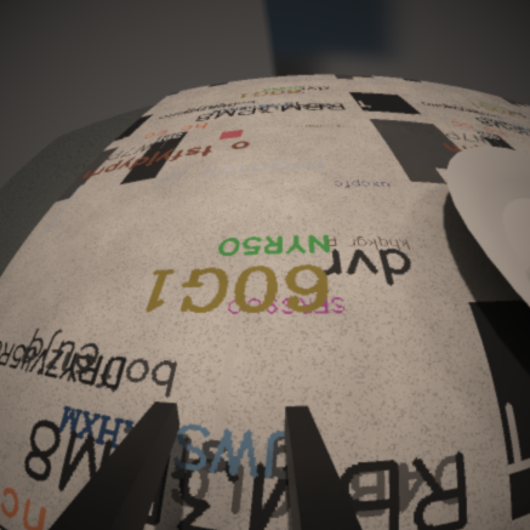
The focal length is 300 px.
- Relative to the hand, does the plate at x=520, y=227 fall on the left or right?
= right
- How far is the spot at pixel x=455, y=191 displaced sideways from the gripper fingers? [mm] Digits only. Use signs: + is right.
= 116
- Does the spot at pixel x=281, y=115 appear on the left or right relative to the tool tip?
= right
- Please tell me the depth of the spot at pixel x=281, y=115 as seen from the camera. [mm] Digits only.
= 287
- How far is the plate at x=520, y=227 from me, looking through this camera? [mm] Digits only.
= 134
- How far ahead of the fingertips is the spot at pixel x=455, y=191, measured along the gripper's pointing direction? [mm] Digits only.
= 65
